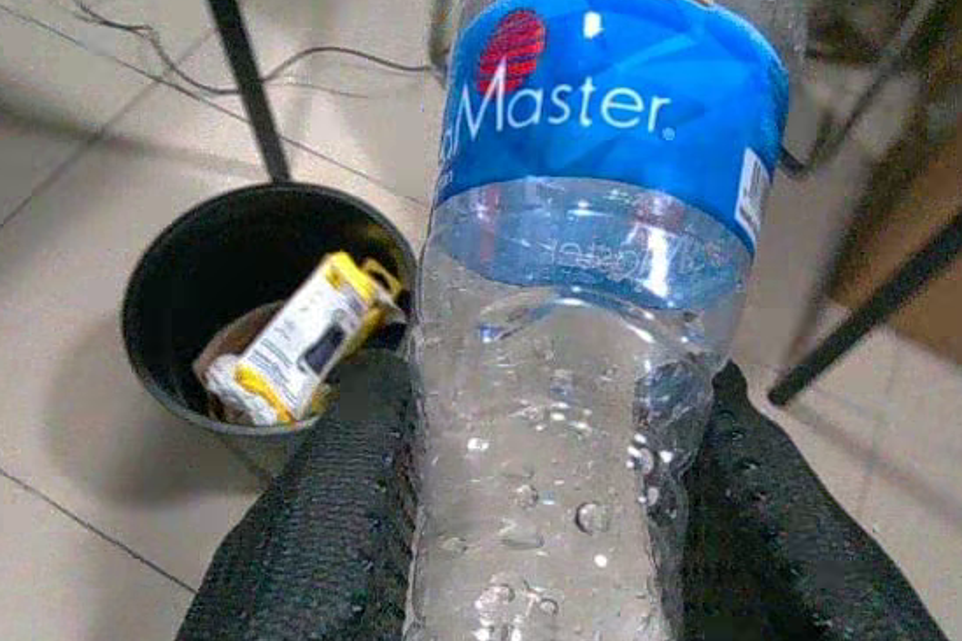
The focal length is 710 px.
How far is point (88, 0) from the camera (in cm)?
110.9
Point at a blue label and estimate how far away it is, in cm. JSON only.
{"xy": [612, 118], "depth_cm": 7.9}
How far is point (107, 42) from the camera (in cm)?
107.2
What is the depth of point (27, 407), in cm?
82.7
